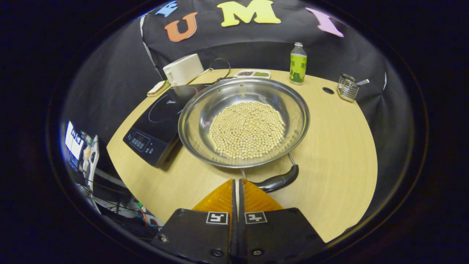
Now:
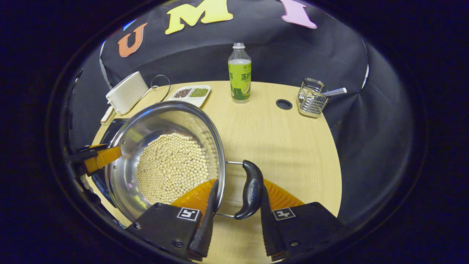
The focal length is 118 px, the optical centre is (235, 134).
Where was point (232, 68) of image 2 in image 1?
[294, 58]
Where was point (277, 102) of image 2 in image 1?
[323, 88]
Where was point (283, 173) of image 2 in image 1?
[337, 133]
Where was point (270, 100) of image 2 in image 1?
[318, 86]
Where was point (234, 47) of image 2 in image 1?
[296, 44]
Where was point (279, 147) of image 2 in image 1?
[331, 116]
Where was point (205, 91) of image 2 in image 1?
[266, 74]
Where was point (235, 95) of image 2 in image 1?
[293, 78]
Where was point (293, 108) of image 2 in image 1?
[335, 94]
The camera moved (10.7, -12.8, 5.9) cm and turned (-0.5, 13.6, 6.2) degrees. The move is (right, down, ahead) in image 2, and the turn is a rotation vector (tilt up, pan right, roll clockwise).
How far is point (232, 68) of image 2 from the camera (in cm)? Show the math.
Same point in image 1: (294, 58)
Lens distortion: too large to triangulate
Depth by eye ≈ 26.5 cm
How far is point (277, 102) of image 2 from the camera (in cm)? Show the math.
Same point in image 1: (323, 88)
Lens distortion: too large to triangulate
Depth by eye ≈ 36.8 cm
